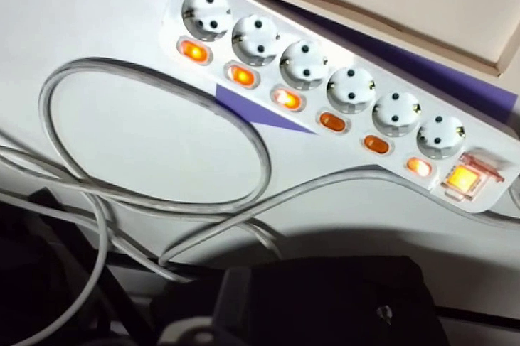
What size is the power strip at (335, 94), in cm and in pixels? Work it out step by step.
Physical size ≈ 31.3 cm
Opposite edges: (167, 6), (509, 186)
Apparent size = √((509 - 167)² + (186 - 6)²) = 386 px
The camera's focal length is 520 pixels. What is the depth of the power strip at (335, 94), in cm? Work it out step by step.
Depth = focal length · physical size / apparent size = 520 · 31.3 / 386 = 42.2 cm
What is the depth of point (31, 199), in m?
0.55
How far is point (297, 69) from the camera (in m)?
0.43
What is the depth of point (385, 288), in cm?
48.7
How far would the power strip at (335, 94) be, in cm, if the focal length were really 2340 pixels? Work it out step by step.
Depth = focal length · physical size / apparent size = 2340 · 31.3 / 386 = 189.7 cm
